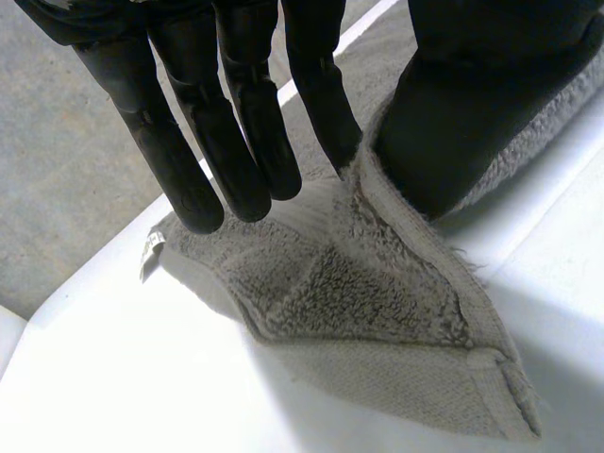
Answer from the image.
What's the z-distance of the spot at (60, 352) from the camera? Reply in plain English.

Relative to the camera, the spot at (60, 352) sits at a depth of 35.9 cm.

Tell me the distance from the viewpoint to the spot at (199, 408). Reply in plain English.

The depth of the spot at (199, 408) is 20.8 cm.

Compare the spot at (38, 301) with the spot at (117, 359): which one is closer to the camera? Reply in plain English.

Checking the spot at (38, 301) against the spot at (117, 359), the one with less depth is the spot at (117, 359).

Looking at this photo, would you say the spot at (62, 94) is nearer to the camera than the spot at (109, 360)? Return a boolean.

false

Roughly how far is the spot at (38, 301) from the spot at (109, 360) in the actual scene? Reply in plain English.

Measured point to point, the spot at (38, 301) and the spot at (109, 360) are 34.8 cm apart.

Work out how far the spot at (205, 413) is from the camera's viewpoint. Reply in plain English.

Judging by eye, the spot at (205, 413) is 20.2 cm from the camera.

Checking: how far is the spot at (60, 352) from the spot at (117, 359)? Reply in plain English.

The distance separating the spot at (60, 352) and the spot at (117, 359) is roughly 11.7 cm.

